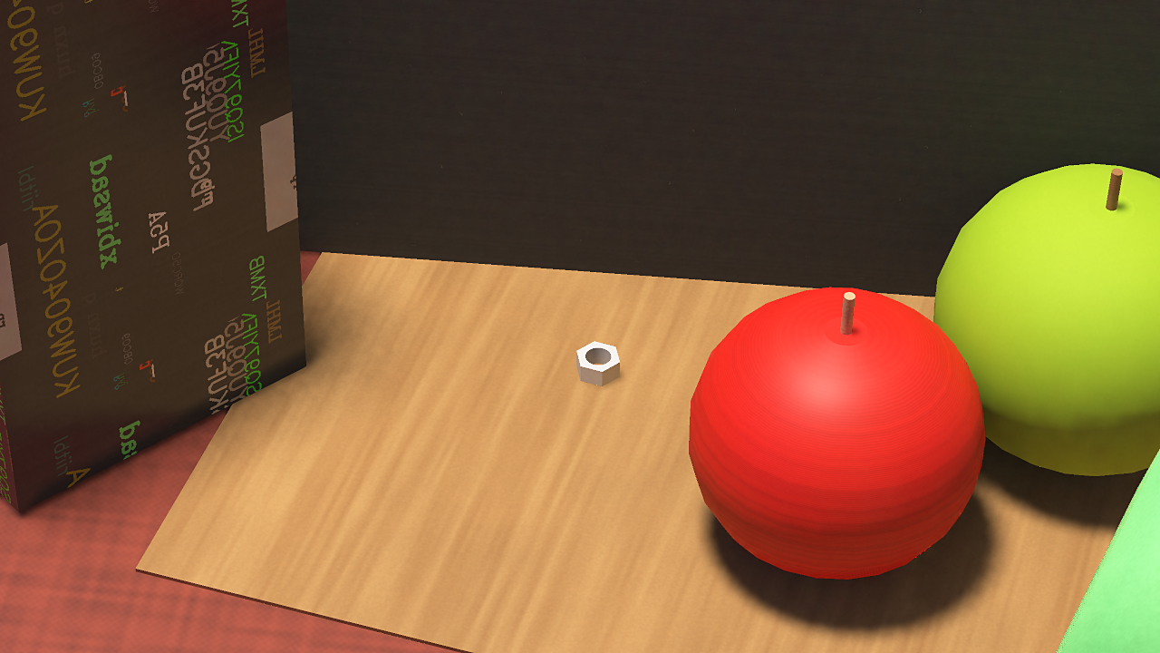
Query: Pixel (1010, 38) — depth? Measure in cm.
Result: It's roughly 72.4 centimeters from the lens.
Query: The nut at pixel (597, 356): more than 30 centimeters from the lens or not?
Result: yep
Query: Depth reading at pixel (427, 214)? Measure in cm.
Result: It's about 77.5 centimeters away.
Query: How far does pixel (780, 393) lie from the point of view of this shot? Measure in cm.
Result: Estimated at 66.9 centimeters.
